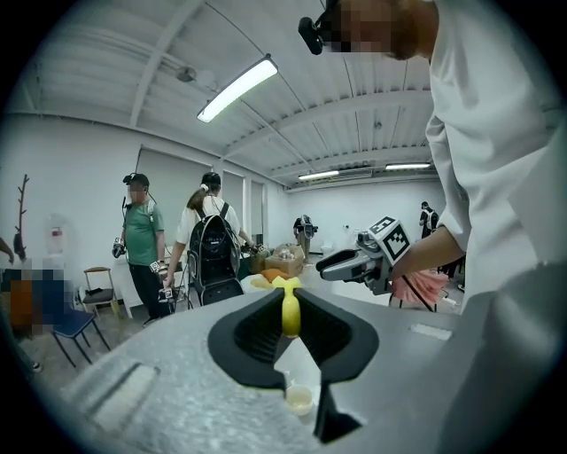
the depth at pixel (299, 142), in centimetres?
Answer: Approximately 260.4 centimetres.
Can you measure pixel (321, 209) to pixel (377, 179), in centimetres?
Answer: Just about 216.2 centimetres.
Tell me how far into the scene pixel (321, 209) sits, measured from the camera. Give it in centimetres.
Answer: Pixel (321, 209) sits about 476.3 centimetres away.
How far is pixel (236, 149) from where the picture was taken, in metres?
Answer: Approximately 2.506 metres.
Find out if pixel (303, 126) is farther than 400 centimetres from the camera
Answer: no
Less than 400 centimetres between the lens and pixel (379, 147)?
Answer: yes
